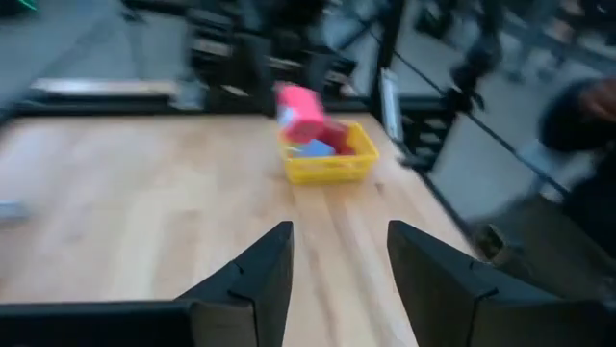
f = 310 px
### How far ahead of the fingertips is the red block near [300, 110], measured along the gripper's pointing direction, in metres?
0.186 m

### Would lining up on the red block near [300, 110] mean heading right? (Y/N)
N

